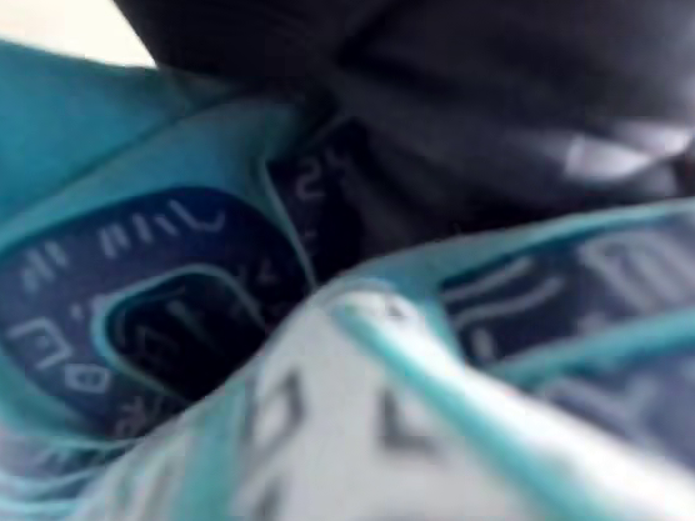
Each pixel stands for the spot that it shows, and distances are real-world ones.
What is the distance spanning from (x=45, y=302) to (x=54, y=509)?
0.04 meters

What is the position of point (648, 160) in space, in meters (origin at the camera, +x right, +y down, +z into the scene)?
(0.045, -0.015, 0.055)

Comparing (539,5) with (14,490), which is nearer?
(539,5)

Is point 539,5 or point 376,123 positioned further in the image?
point 376,123

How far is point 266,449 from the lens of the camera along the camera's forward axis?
65 millimetres

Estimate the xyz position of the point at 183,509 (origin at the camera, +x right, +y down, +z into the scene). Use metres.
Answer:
(-0.028, 0.043, 0.065)

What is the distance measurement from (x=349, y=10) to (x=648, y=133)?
0.159 feet

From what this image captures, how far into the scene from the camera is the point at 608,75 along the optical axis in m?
0.05

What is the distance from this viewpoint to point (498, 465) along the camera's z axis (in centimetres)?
4.9

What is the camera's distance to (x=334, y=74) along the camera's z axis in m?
0.07

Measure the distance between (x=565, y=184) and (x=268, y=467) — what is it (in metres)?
0.07

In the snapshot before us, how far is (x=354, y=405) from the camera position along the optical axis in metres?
0.06

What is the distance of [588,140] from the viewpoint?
5.4 centimetres

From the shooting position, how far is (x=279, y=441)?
66 mm

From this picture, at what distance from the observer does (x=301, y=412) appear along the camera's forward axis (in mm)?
68

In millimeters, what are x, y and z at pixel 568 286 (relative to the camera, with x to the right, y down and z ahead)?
(29, 4, 50)

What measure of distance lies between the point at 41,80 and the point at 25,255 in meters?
0.04

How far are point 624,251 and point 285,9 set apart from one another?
0.07 metres

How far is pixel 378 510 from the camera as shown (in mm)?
49

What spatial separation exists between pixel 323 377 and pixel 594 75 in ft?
0.20

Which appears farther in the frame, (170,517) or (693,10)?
(170,517)
